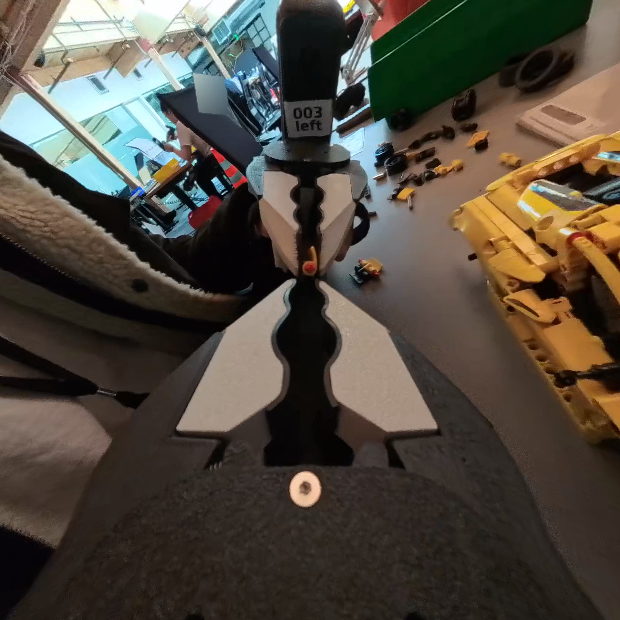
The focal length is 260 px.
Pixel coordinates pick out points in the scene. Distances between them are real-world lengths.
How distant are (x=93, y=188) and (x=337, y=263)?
6.189m

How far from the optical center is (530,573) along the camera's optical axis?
0.131 feet

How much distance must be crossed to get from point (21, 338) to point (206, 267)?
187 millimetres

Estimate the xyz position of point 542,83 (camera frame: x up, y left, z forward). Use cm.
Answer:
(26.7, -27.4, 30.7)

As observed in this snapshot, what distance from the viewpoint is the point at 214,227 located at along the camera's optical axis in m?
0.324

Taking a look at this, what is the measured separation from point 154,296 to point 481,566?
0.284 m

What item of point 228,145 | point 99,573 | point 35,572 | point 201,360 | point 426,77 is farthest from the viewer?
point 228,145

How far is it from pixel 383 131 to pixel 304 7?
39.5 centimetres

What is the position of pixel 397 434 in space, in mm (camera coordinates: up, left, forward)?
(-30, -21, 63)

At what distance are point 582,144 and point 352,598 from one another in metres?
0.258

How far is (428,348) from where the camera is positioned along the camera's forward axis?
0.197 m

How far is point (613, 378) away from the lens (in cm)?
10.2

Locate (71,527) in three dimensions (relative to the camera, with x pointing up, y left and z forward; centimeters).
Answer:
(-4.1, 4.5, 4.9)

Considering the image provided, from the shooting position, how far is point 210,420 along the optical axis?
0.066 m

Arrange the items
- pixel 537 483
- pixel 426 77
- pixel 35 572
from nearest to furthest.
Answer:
pixel 537 483
pixel 35 572
pixel 426 77

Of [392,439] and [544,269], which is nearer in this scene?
[392,439]

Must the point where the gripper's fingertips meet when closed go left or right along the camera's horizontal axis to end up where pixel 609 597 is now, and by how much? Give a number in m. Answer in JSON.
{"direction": "right", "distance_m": 0.115}

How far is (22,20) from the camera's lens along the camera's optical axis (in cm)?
339.7

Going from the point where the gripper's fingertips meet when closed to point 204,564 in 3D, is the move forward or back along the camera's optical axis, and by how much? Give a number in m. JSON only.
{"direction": "back", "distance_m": 0.111}

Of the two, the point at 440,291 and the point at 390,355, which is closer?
the point at 390,355

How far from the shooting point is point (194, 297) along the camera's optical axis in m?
0.274

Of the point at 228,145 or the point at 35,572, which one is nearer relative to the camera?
the point at 35,572

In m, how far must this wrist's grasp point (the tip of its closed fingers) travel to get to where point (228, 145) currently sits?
1.126

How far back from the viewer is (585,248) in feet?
0.377

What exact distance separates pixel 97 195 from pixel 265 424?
11.87 inches

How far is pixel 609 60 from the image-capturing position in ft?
0.922

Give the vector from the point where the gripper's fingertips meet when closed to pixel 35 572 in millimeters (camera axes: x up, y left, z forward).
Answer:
(-176, 168, 7)
